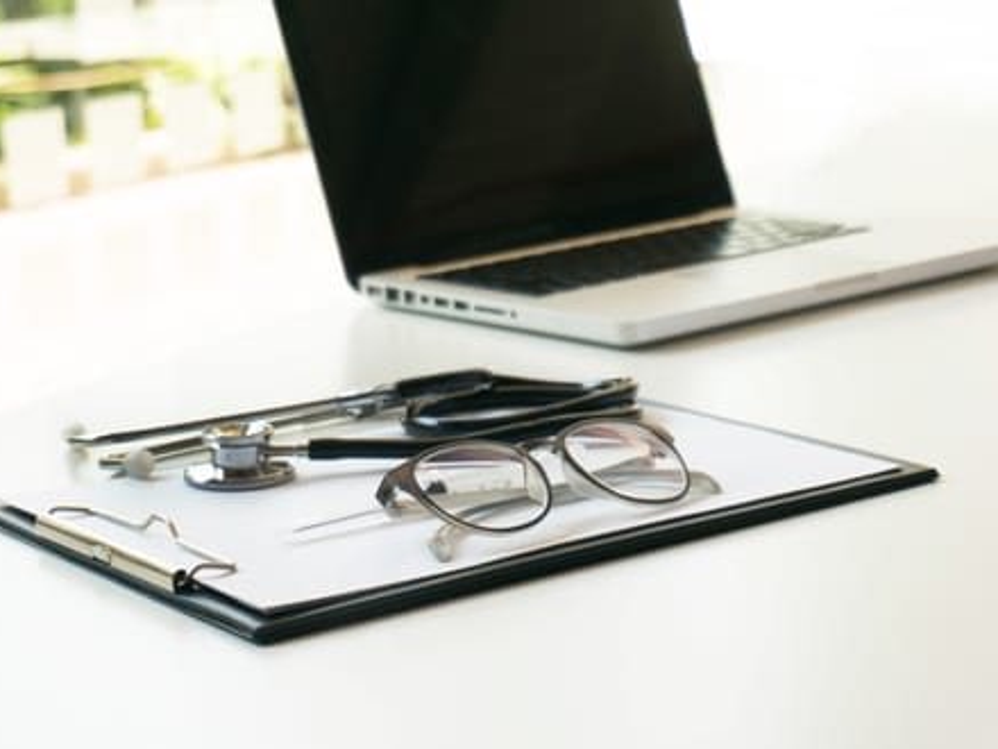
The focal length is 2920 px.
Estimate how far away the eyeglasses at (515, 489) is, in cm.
120.2
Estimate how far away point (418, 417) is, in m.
1.33
